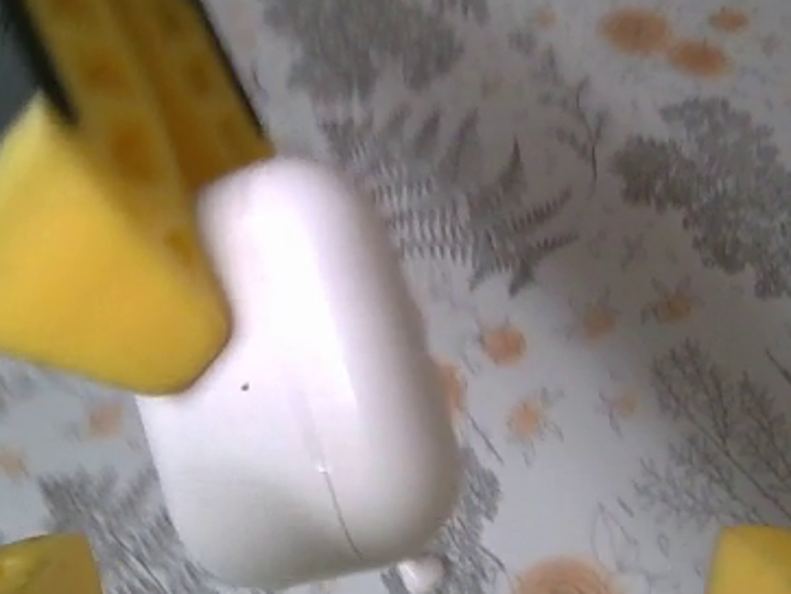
### How far does the camera sit from the white charging case? No need to be exact. Write numbers in words.
Four inches

